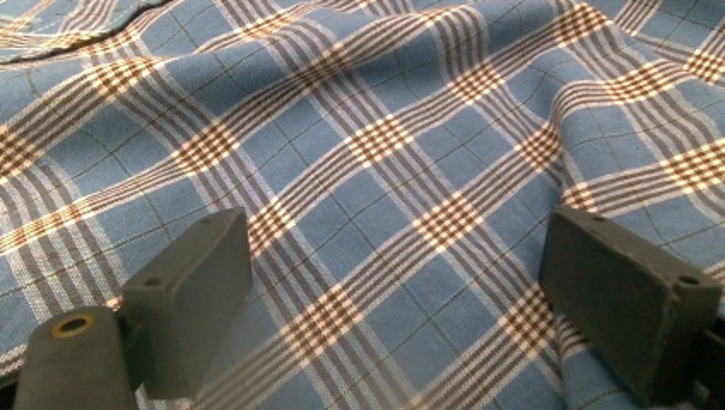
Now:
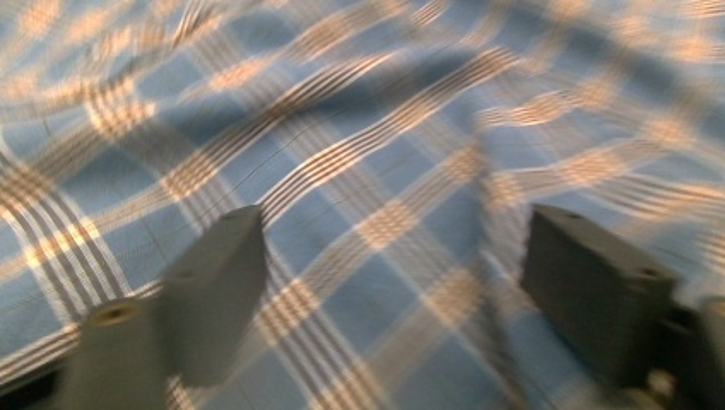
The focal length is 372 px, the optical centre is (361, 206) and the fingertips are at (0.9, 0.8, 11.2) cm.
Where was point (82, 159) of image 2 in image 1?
[77, 123]
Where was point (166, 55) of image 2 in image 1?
[179, 0]
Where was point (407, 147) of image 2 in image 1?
[472, 126]
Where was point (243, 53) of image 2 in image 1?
[273, 1]
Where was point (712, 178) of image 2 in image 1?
out of view
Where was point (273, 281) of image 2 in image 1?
[308, 286]
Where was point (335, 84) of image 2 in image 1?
[388, 43]
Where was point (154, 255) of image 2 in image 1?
[162, 243]
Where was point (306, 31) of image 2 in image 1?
out of view
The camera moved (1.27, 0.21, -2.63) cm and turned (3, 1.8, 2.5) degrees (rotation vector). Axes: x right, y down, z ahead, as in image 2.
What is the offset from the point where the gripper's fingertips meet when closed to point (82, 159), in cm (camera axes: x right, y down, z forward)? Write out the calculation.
Same point in image 1: (77, 123)
Lens distortion: small
Without the rotation = (77, 123) rotated by (-3, -1.8, -2.5) degrees = (58, 154)
Shift in x = 58 − 82 = -24 px
Pixels from centre = 58 − 361 = -303 px
Depth = (focal length × move right − pixels from centre × move ahead) ÷ shift = (372 × 1.27 − (-303) × (-2.63)) ÷ (-24) = (472.44 − 796.89) ÷ (-24) = -324.45 ÷ (-24) = 13.5 cm
Right of the camera = (x − centre x) × depth ÷ focal length = (82 − 361) × 13.5 ÷ 372 = -10.1 cm
Down from the camera = (y − centre y) × depth ÷ focal length = (159 − 206) × 13.5 ÷ 372 = -1.7 cm
From the fingertips = (right, down, depth) − fingertips = (-10.1, -1.7, 13.5) − (0.9, 0.8, 11.2) = (-11.0, -2.5, 2.3) cm
Is that point where the fingertips would close? no
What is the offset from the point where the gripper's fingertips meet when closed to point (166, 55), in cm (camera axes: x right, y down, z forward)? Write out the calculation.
Same point in image 1: (179, 0)
Lens distortion: small
Without the rotation = (179, 0) rotated by (-3, -1.8, -2.5) degrees = (161, 30)
Shift in y = 30 − 55 = -25 px
Pixels from centre = 30 − 206 = -176 px
Depth = (focal length × move down − pixels from centre × move ahead) ÷ shift = (372 × 0.21 − (-176) × (-2.63)) ÷ (-25) = (78.12 − 462.88) ÷ (-25) = -384.76 ÷ (-25) = 15.4 cm
Right of the camera = (x − centre x) × depth ÷ focal length = (166 − 361) × 15.4 ÷ 372 = -8.1 cm
Down from the camera = (y − centre y) × depth ÷ focal length = (55 − 206) × 15.4 ÷ 372 = -6.3 cm
From the fingertips = (right, down, depth) − fingertips = (-8.1, -6.3, 15.4) − (0.9, 0.8, 11.2) = (-9.0, -7.1, 4.2) cm
Is that point where the fingertips would close? no
